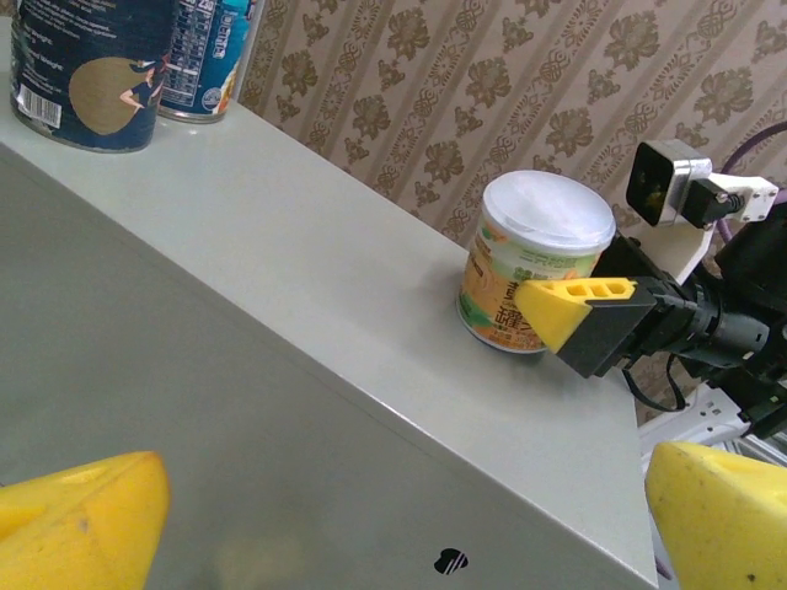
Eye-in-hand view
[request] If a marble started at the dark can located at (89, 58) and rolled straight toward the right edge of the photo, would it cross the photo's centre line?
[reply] yes
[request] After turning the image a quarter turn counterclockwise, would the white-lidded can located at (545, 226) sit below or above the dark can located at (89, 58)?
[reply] above
